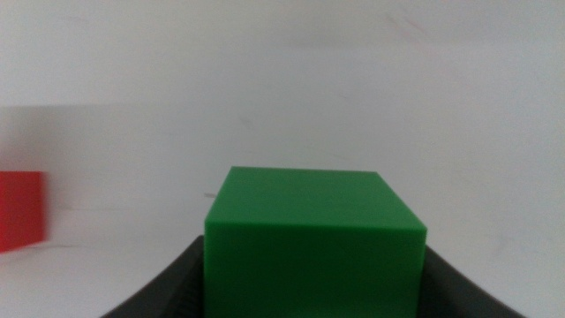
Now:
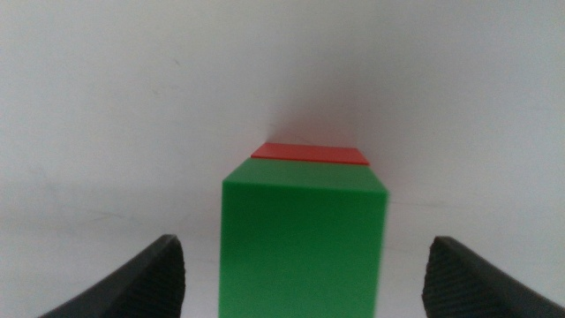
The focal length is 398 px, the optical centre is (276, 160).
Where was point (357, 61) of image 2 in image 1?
[44, 112]
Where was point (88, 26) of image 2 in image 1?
out of view
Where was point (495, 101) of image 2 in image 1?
[140, 136]
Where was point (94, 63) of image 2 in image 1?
out of view
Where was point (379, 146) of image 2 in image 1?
[63, 171]
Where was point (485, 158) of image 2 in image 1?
[137, 176]
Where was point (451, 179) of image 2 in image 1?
[116, 192]
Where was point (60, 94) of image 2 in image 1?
out of view
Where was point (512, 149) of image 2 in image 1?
[155, 169]
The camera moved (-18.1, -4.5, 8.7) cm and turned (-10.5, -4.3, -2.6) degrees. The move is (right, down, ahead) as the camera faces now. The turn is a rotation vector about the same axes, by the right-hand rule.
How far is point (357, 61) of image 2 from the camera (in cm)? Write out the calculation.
In image 1: (44, 112)
Lens distortion: small
With the camera's turn undone = (44, 112) rotated by (10.5, 4.3, 2.6) degrees = (78, 29)
Disparity in x = 78 - 357 = -279 px
Pixels from centre = 78 - 276 = -198 px
Depth = (focal length × move right - pixels from centre × move ahead) / disparity = (398 × (-18.1) - (-198) × 8.7) / (-279) = (-7203.8 - (-1722.6)) / (-279) = -5481.2 / (-279) = 19.6 cm
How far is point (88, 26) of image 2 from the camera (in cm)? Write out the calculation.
In image 1: out of view, so can't triangulate
Estimated depth ≈ 20.6 cm
